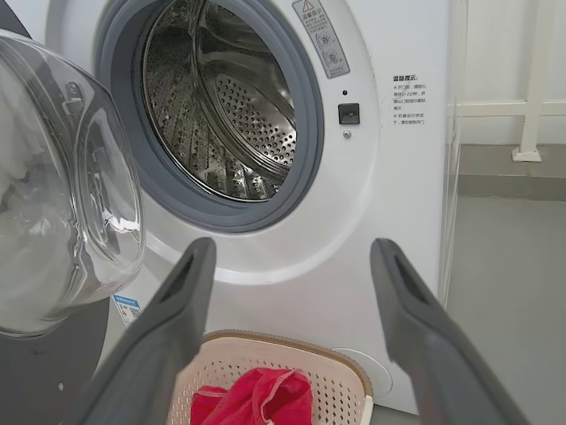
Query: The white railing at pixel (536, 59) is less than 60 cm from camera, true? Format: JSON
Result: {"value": false}
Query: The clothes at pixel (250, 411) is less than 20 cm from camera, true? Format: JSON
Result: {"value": false}
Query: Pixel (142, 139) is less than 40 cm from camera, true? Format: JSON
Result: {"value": false}
